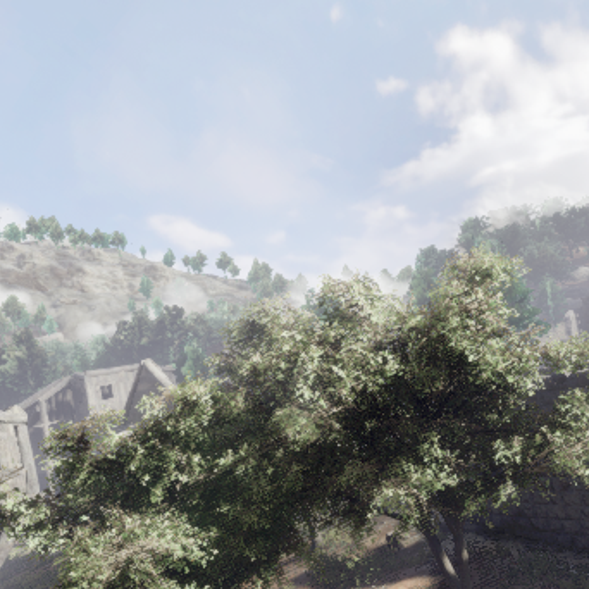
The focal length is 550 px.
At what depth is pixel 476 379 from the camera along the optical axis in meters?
9.86

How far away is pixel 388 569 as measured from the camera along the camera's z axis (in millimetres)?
16797

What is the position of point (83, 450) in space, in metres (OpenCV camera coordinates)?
(-3.63, 2.82, 10.10)

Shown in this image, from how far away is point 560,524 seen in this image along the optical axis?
48.2 feet

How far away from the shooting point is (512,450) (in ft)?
33.0

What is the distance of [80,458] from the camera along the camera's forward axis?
33.9ft

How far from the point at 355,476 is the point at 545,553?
6788 mm

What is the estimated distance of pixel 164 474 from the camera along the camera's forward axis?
10489 mm

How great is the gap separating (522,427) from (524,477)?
114cm

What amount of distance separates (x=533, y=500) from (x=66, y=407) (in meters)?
34.6

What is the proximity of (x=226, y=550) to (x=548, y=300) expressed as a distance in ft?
228

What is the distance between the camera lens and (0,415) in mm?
19099

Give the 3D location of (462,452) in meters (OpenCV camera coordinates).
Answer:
(3.99, 3.75, 12.25)

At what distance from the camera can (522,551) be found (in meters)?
14.6

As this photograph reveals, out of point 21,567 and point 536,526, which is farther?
point 21,567

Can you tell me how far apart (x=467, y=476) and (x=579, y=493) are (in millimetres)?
6205

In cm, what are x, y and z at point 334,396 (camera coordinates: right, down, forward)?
(81, 195, 1004)

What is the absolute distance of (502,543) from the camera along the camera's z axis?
50.5 ft

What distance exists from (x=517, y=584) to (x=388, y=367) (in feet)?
24.4
